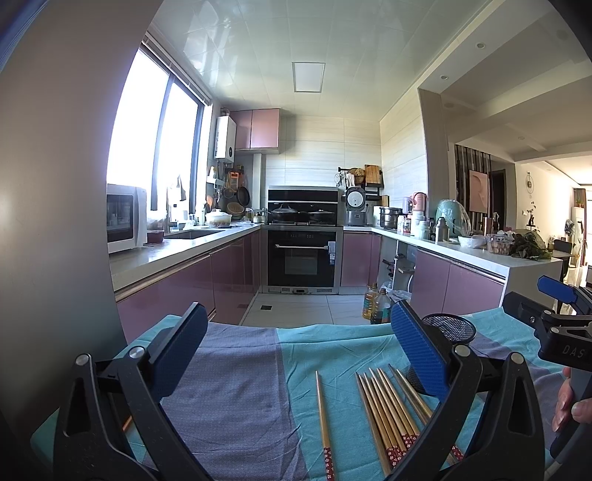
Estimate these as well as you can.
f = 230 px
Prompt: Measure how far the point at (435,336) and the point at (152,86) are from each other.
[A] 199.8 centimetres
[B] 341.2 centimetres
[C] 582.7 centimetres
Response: A

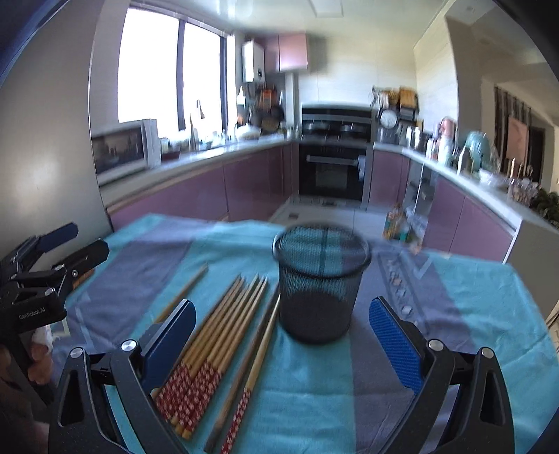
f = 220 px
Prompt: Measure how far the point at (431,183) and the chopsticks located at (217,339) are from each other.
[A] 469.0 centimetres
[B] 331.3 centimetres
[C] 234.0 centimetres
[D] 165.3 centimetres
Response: D

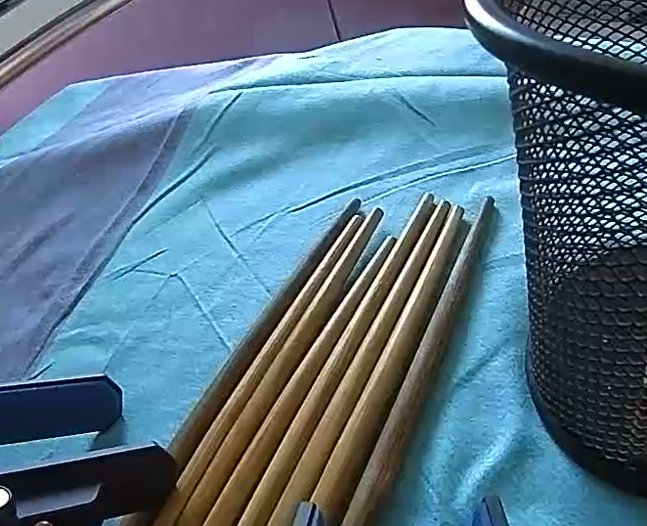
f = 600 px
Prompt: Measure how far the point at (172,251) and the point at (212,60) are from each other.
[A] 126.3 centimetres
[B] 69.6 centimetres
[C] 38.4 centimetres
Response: B

